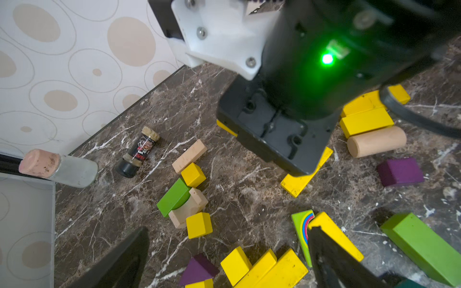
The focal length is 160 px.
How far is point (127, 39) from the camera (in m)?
0.390
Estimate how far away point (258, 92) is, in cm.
9.6
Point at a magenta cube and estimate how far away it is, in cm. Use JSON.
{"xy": [401, 172], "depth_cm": 20.3}
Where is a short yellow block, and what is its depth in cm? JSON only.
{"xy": [322, 220], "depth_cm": 21.1}
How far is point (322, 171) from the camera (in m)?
0.257
